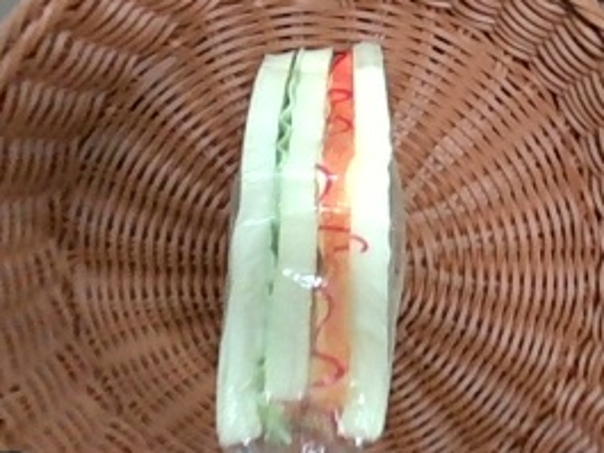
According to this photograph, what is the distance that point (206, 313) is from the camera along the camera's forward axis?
1.202 feet

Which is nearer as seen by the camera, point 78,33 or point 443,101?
point 78,33

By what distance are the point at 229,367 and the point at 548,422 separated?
0.549 feet

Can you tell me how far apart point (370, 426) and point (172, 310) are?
0.139m

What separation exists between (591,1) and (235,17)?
0.445ft

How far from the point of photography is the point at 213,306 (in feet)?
1.197

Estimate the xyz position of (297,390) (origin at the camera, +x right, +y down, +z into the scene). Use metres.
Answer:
(-0.001, 0.046, 0.251)

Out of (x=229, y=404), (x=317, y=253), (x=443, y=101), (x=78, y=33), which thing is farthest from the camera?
(x=443, y=101)

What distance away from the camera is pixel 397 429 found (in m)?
0.369

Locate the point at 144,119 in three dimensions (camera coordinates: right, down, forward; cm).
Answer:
(-6.2, -4.3, 35.5)

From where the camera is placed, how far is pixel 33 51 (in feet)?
1.035

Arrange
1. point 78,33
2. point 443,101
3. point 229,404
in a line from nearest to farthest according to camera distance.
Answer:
point 229,404, point 78,33, point 443,101

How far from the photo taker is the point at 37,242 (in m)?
0.359

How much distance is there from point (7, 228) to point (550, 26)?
21.7cm

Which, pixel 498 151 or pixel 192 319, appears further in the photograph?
pixel 192 319

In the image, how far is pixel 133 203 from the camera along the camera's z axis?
362mm

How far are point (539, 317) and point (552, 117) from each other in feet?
0.268

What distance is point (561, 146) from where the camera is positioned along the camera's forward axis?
34.5cm

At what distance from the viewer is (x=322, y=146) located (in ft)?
0.968

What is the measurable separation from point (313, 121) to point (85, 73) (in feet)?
0.314

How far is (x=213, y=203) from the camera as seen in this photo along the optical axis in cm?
35.6

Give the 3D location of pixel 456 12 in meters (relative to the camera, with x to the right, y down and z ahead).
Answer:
(0.060, -0.083, 0.338)

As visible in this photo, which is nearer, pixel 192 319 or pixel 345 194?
pixel 345 194
